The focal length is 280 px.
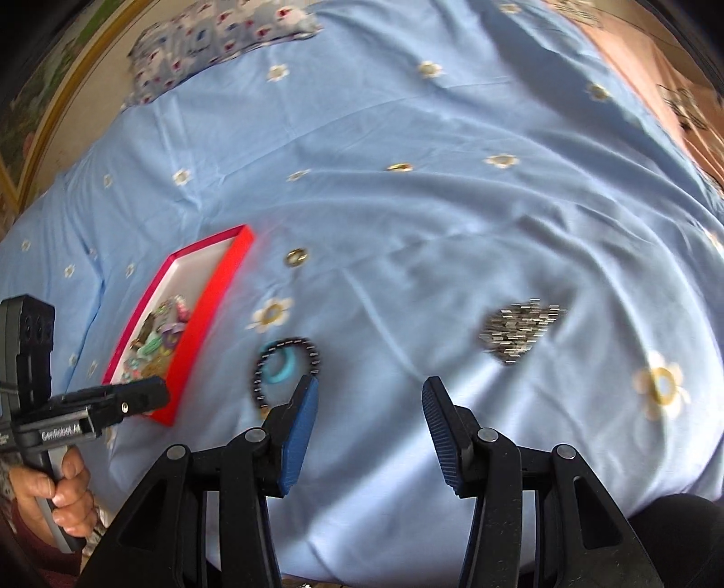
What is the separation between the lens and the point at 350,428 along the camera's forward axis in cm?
15.1

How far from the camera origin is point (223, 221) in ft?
1.457

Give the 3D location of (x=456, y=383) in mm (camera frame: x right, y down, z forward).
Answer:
(51, 42, 150)

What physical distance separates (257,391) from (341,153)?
0.407 metres

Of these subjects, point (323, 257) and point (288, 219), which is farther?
point (288, 219)

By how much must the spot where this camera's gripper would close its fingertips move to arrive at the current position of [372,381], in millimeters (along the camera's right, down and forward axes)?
(2, 8, 39)

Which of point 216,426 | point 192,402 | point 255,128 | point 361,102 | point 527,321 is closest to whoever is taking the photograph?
point 527,321

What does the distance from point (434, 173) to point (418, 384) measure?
0.774 ft

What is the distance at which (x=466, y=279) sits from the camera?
0.196 meters

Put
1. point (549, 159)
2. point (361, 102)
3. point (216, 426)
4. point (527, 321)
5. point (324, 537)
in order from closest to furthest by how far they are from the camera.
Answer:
point (324, 537)
point (527, 321)
point (216, 426)
point (549, 159)
point (361, 102)

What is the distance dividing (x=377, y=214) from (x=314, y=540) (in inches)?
11.36

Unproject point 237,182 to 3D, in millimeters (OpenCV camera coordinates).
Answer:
(-281, -276, 508)

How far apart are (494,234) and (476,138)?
0.249 meters

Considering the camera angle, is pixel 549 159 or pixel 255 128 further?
pixel 255 128

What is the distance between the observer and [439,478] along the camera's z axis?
12.2cm

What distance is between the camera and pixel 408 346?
17.8 centimetres

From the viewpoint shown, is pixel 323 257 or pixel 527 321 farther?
pixel 323 257

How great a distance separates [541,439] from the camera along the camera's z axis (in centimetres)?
11.4

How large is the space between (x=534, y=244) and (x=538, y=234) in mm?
13

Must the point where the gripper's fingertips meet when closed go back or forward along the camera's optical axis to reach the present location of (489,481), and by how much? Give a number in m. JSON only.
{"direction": "back", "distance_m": 0.074}

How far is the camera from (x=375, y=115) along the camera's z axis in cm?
42.2

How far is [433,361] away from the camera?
16.5cm

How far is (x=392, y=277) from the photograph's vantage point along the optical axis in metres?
0.226

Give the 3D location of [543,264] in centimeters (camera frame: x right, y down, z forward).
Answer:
(13.2, -3.4, 17.7)

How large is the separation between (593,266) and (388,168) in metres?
0.288

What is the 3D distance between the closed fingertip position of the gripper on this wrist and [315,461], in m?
0.062

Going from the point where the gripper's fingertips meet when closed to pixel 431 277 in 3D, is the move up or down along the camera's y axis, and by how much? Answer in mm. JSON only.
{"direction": "up", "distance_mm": 62}
